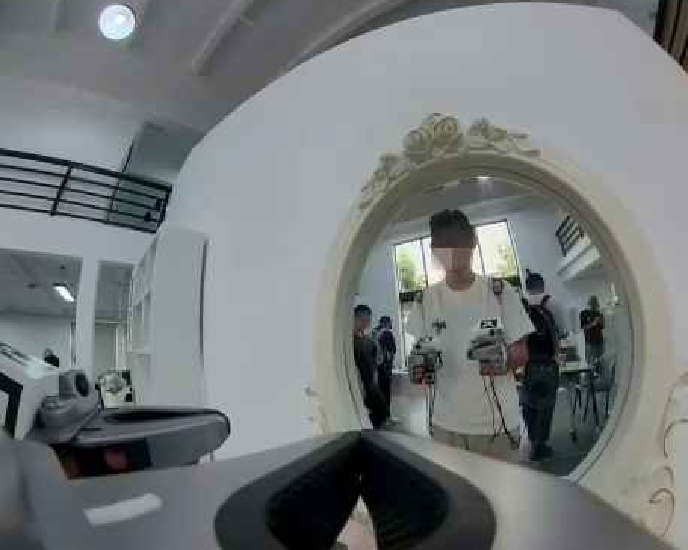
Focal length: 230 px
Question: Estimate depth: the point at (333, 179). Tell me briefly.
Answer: Around 50.3 centimetres.

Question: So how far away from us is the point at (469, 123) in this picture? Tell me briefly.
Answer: Somewhere near 31.4 centimetres.

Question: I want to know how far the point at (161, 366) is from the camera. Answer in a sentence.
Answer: Its depth is about 89.1 centimetres.

